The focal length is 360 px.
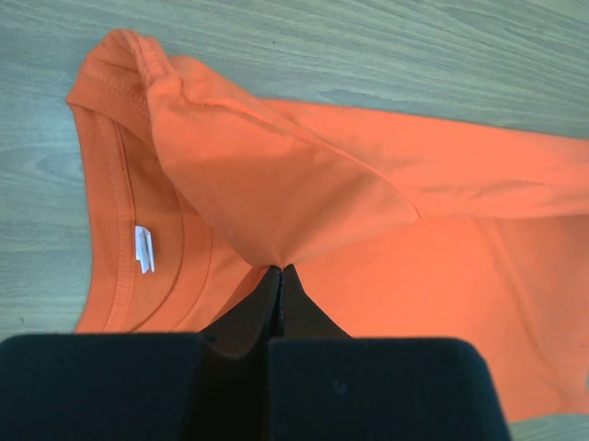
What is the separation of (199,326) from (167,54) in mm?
200

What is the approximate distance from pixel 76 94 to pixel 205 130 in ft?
0.304

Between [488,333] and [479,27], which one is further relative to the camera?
[488,333]

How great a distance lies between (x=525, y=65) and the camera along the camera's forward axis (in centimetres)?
35.5

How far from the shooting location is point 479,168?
34.0 centimetres

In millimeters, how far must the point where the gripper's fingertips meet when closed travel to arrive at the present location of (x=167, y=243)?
145

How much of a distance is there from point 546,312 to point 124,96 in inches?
19.81

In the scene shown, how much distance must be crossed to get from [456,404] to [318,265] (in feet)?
0.931

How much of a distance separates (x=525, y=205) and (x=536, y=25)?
0.582 ft

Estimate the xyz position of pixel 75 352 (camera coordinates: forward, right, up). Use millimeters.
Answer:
(33, -20, -12)

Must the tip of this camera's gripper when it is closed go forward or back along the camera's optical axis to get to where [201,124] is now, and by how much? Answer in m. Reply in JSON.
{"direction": "forward", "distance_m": 0.058}

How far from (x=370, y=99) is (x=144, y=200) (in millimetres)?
197

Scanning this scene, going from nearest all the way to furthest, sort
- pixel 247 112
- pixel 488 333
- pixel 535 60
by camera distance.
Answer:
1. pixel 247 112
2. pixel 535 60
3. pixel 488 333

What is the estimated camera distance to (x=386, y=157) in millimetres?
307

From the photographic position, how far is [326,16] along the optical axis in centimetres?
27.6

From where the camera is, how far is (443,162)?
1.071 ft

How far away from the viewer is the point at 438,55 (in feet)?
1.043

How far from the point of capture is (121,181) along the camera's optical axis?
0.807 feet

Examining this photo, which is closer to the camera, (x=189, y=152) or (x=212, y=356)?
(x=212, y=356)

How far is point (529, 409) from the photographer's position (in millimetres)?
463

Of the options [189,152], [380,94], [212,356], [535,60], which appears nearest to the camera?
[212,356]

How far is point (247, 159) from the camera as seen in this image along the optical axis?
0.728ft

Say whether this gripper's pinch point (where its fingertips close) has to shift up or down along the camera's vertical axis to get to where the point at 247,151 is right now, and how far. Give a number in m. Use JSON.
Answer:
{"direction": "up", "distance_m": 0.064}

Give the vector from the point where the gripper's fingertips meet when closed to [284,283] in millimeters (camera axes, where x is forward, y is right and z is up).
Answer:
(-32, 2, 0)

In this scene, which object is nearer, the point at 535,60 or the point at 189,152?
the point at 189,152

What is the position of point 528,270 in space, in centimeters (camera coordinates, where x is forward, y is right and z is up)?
(41.1, 26.7, -5.3)

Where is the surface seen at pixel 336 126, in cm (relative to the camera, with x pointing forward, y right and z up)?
(29.0, 3.2, 7.9)
